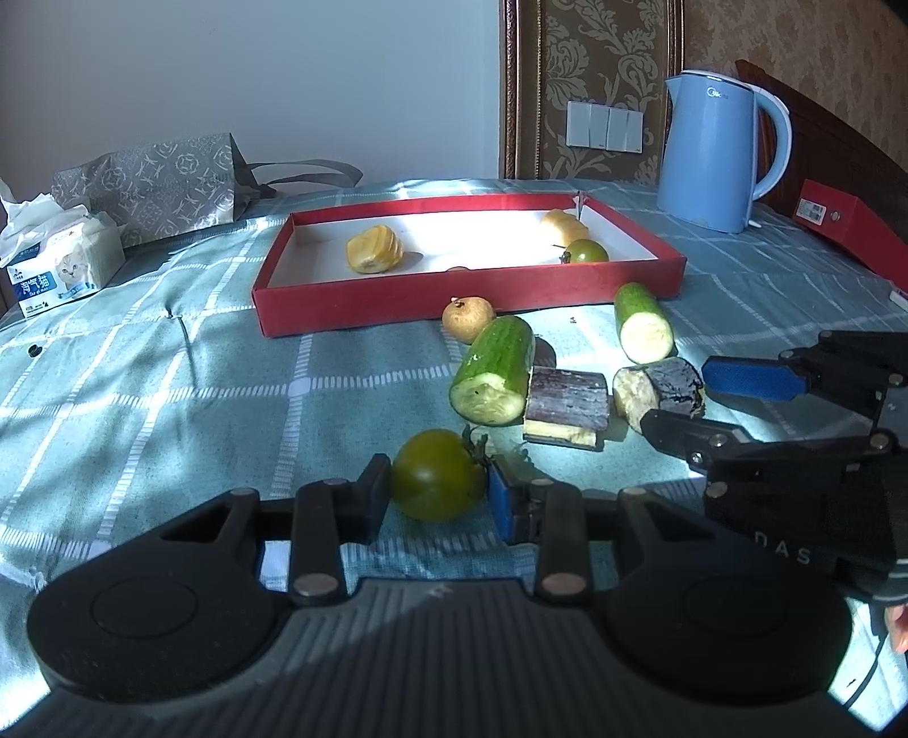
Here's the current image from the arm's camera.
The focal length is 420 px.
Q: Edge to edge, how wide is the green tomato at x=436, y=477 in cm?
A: 3.0 cm.
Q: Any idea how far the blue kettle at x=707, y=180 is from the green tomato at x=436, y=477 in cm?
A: 57.4 cm.
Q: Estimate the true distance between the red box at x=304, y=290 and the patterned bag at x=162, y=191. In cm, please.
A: 36.4 cm.
